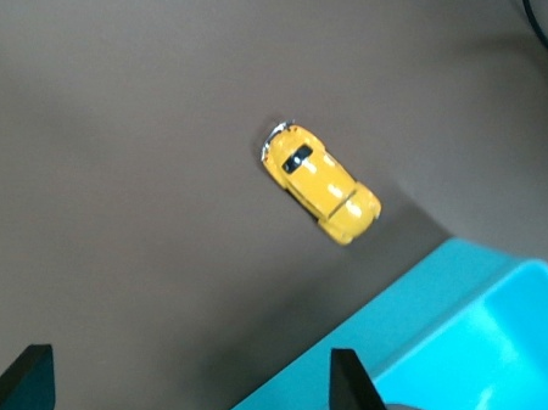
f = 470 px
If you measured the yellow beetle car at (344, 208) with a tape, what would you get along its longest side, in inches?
About 4.3 in, I think.

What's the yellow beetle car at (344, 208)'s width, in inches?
Close to 1.6 in.

